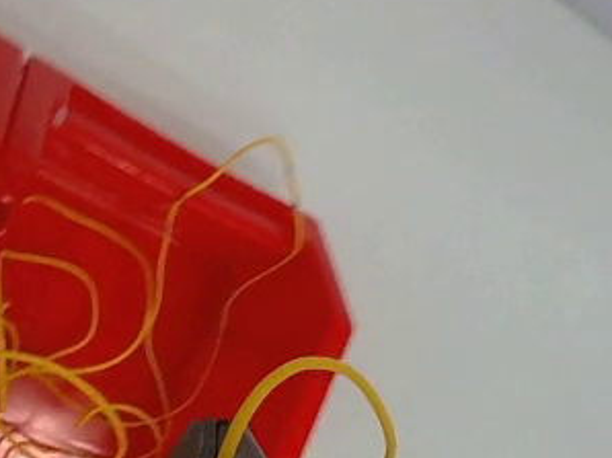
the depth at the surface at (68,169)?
~10.6 inches
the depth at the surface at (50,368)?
~10.9 inches
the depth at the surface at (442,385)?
~14.9 inches
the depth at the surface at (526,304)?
~16.1 inches
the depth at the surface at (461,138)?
~15.3 inches
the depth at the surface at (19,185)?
~8.2 inches
